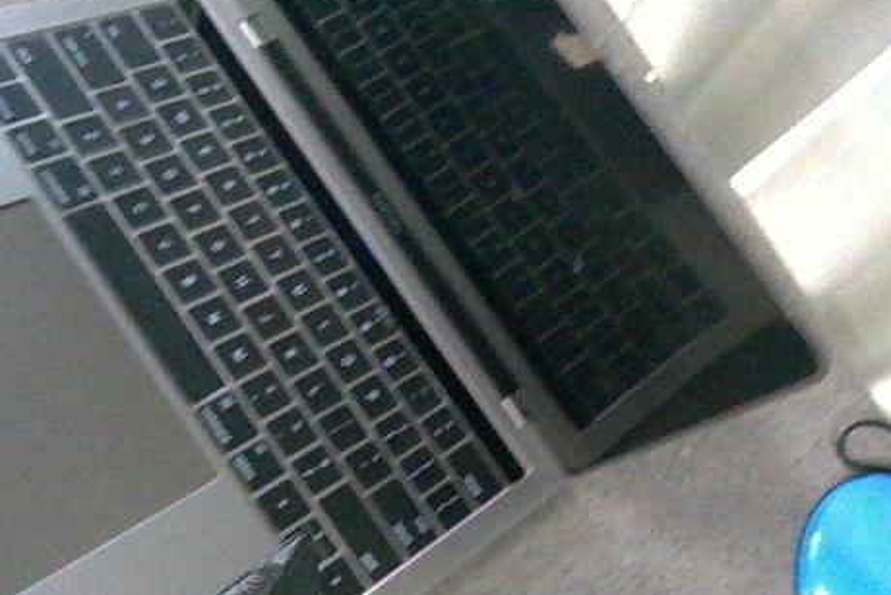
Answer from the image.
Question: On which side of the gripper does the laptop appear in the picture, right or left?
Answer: left

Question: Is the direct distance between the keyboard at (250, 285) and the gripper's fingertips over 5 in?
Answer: yep

